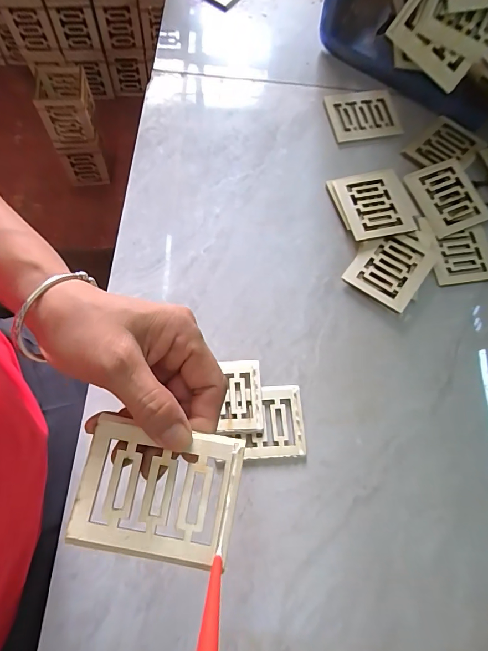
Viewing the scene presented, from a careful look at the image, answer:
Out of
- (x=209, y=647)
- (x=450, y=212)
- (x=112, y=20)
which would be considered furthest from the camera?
(x=112, y=20)

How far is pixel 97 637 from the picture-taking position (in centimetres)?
25.5

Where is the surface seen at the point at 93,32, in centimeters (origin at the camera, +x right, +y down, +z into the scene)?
(-24.7, -47.2, 64.7)

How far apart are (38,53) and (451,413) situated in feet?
2.740

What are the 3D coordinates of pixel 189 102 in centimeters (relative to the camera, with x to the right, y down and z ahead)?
(-6.5, -25.4, 45.7)

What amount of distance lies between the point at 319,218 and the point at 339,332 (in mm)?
130

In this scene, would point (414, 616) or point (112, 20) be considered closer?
point (414, 616)

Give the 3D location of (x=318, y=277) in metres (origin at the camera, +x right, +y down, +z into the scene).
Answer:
(0.075, -0.046, 0.390)

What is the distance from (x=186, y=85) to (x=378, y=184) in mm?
248

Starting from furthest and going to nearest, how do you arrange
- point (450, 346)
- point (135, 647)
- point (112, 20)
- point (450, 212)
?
point (112, 20), point (450, 212), point (450, 346), point (135, 647)

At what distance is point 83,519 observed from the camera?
0.173 meters

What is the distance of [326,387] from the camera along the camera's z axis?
1.143 feet

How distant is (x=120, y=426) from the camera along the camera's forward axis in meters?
0.191

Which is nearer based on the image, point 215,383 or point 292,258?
point 215,383

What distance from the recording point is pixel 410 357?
36.5cm

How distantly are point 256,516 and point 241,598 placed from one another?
6.2cm

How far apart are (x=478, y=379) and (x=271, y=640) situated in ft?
0.973

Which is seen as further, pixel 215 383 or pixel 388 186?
pixel 388 186

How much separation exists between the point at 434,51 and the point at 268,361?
0.318 metres

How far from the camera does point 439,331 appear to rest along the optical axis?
377mm

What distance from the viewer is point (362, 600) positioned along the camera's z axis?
0.283 meters

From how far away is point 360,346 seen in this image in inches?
14.42

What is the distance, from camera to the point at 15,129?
0.714 metres
